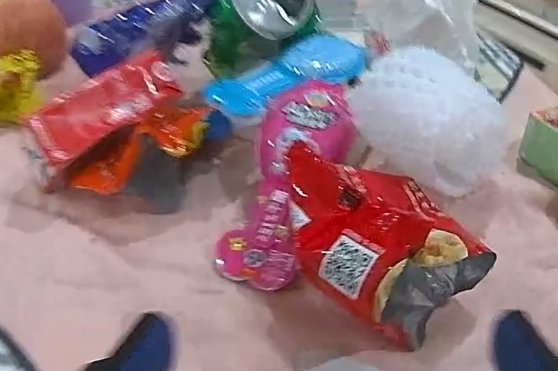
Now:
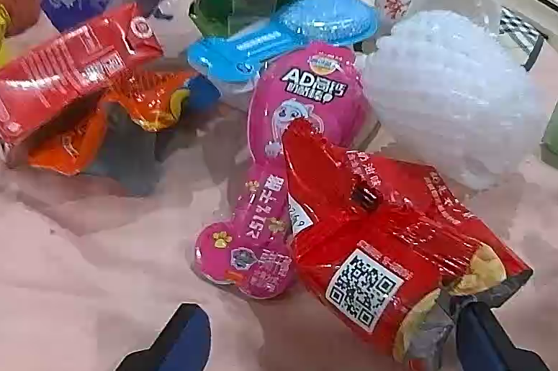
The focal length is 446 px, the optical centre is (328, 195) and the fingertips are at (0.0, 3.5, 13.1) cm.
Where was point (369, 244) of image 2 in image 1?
[351, 231]
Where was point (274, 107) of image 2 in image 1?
[278, 135]
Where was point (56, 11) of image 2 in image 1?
[85, 57]
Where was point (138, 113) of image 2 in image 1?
[165, 142]
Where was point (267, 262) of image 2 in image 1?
[275, 260]
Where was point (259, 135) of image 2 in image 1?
[266, 158]
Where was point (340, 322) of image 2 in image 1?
[335, 301]
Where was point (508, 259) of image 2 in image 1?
[471, 243]
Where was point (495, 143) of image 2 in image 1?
[462, 153]
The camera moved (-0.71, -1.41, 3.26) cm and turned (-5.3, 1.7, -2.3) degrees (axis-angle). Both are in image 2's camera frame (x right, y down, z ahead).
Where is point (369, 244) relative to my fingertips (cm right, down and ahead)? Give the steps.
In image 1: (351, 231)
Lens distortion: small
Without the rotation = (351, 231) rotated by (5.3, -1.7, 2.3) degrees = (337, 190)
Parallax in y = 190 - 244 = -54 px
Pixels from centre = 190 - 195 = -5 px
Depth = (focal length * move down - pixels from centre * move ahead) / parallax = (446 * (-1.41) - (-5) * 3.26) / (-54) = (-628.86 - (-16.3)) / (-54) = -612.56 / (-54) = 11.3 cm
Right of the camera = (x - centre x) * depth / focal length = (369 - 328) * 11.3 / 446 = 1.0 cm
Down from the camera = (y - centre y) * depth / focal length = (244 - 195) * 11.3 / 446 = 1.2 cm
Offset = (right, down, depth) - fingertips = (1.0, 1.2, 11.3) - (0.0, 3.5, 13.1) = (1.0, -2.3, -1.8) cm
Between the fingers? no
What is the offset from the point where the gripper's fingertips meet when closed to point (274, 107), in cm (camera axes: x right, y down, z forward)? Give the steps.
In image 1: (278, 135)
Lens distortion: small
Without the rotation = (278, 135) rotated by (5.3, -1.7, 2.3) degrees = (267, 90)
Parallax in y = 90 - 107 = -17 px
Pixels from centre = 90 - 195 = -105 px
Depth = (focal length * move down - pixels from centre * move ahead) / parallax = (446 * (-1.41) - (-105) * 3.26) / (-17) = (-628.86 - (-342.3)) / (-17) = -286.56 / (-17) = 16.9 cm
Right of the camera = (x - centre x) * depth / focal length = (274 - 328) * 16.9 / 446 = -2.0 cm
Down from the camera = (y - centre y) * depth / focal length = (107 - 195) * 16.9 / 446 = -3.3 cm
Offset = (right, down, depth) - fingertips = (-2.0, -3.3, 16.9) - (0.0, 3.5, 13.1) = (-2.0, -6.8, 3.8) cm
Between the fingers? no
